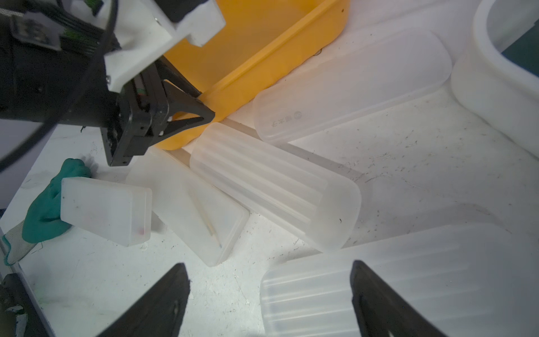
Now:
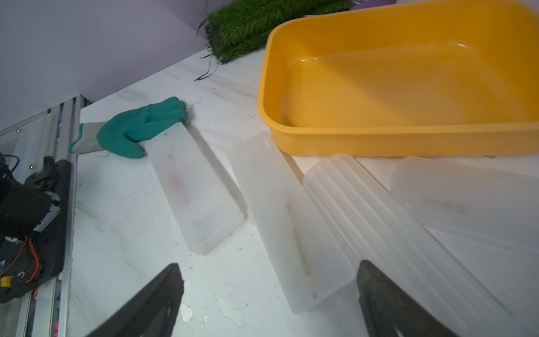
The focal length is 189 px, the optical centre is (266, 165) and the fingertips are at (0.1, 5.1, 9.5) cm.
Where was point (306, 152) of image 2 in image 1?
[187, 140]
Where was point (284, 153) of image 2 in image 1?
[171, 151]
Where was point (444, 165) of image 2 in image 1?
[287, 82]
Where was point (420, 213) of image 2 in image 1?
[282, 133]
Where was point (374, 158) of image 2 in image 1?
[237, 110]
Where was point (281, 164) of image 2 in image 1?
[170, 161]
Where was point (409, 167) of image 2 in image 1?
[264, 101]
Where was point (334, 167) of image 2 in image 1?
[211, 138]
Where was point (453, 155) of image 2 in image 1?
[291, 69]
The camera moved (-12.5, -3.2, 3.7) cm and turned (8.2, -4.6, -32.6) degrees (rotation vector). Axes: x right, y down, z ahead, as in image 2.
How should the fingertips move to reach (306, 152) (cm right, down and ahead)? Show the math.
Match in image 1: (187, 140)
Lens distortion: small
With the camera's turn undone = (187, 140) rotated by (-8.2, 4.6, 32.6) degrees = (222, 134)
Disparity in x = 222 - 306 = -84 px
Pixels from centre = 222 - 266 = -44 px
Depth = (focal length · move right - pixels from centre · move ahead) / disparity = (189 · (-12.5) - (-44) · 3.7) / (-84) = (-2362.5 - (-162.8)) / (-84) = -2199.7 / (-84) = 26.2 cm
Right of the camera ≈ 5.6 cm
Down from the camera ≈ -1.6 cm
From the fingertips = (right, down, depth) - fingertips = (5.6, -1.6, 26.2) - (0.1, 5.1, 9.5) = (5.5, -6.7, 16.7) cm
Is that point where the fingertips would close? no
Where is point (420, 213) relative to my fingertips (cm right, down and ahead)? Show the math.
Match in image 1: (282, 133)
Lens distortion: small
With the camera's turn undone = (282, 133) rotated by (-8.2, 4.6, 32.6) degrees = (304, 177)
Disparity in x = 304 - 420 = -116 px
Pixels from centre = 304 - 266 = 38 px
Depth = (focal length · move right - pixels from centre · move ahead) / disparity = (189 · (-12.5) - 38 · 3.7) / (-116) = (-2362.5 - 140.6) / (-116) = -2503.1 / (-116) = 21.6 cm
Right of the camera ≈ 17.7 cm
Down from the camera ≈ 5.1 cm
From the fingertips = (right, down, depth) - fingertips = (17.7, 5.1, 21.6) - (0.1, 5.1, 9.5) = (17.6, 0.0, 12.1) cm
Is that point where the fingertips would close? no
